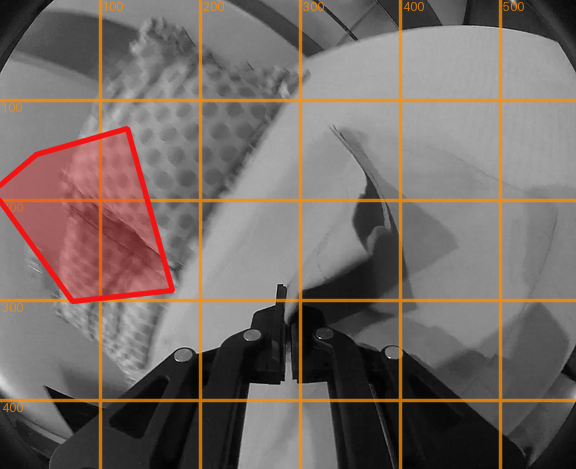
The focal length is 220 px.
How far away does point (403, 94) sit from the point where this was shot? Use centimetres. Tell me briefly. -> Roughly 13.9 cm from the viewpoint.
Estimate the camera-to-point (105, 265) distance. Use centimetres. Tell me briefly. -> Depth: 42.3 cm.
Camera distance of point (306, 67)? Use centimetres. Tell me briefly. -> Close to 34.5 cm.
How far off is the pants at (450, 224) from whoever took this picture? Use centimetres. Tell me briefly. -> It's roughly 9.3 cm from the lens.
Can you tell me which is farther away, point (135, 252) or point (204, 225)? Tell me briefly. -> That's point (135, 252).
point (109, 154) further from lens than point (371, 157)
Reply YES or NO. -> YES.
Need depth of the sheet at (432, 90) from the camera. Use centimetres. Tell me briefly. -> 11.7 cm or so.
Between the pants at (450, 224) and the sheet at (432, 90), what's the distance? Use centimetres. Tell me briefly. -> Best guess: 11.1 cm.
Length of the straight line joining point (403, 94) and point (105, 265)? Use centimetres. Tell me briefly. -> Close to 65.9 cm.
